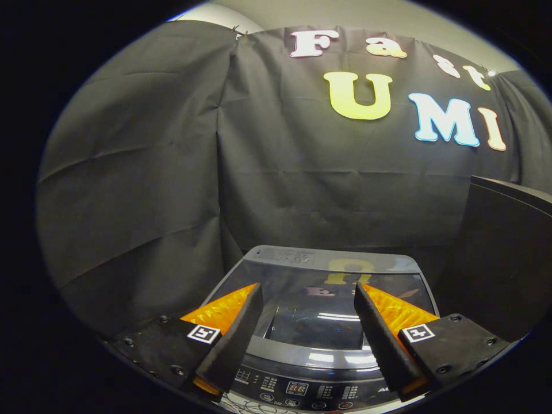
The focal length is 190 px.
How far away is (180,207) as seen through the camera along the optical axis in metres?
0.61

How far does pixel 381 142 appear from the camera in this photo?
0.67m

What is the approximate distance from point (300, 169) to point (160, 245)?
0.63 m

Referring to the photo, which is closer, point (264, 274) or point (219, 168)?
point (264, 274)

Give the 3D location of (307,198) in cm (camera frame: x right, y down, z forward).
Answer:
(13.0, -4.0, 77.8)

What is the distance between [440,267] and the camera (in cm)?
66.6

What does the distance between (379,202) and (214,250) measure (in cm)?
73.3

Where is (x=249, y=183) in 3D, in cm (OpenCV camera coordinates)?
(-10.8, -10.8, 75.6)

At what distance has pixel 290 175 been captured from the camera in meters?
0.76

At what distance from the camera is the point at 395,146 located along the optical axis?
651 millimetres

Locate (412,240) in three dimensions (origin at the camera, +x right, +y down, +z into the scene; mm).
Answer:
(638, 178, 707)

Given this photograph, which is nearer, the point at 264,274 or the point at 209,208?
the point at 264,274

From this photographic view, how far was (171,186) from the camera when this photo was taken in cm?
58.2

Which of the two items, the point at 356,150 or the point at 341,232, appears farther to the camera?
the point at 341,232

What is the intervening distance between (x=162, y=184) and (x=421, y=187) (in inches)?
40.32

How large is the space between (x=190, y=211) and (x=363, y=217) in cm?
70.7

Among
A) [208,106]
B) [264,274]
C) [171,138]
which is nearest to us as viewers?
[264,274]

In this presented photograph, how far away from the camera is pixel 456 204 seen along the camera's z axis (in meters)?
0.58

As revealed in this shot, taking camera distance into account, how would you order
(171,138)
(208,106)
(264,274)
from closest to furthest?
(264,274)
(171,138)
(208,106)

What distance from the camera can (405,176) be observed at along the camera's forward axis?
663mm

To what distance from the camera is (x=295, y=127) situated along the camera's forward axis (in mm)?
720

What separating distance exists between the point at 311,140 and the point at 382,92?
45.1cm

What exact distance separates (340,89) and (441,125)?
1.672ft
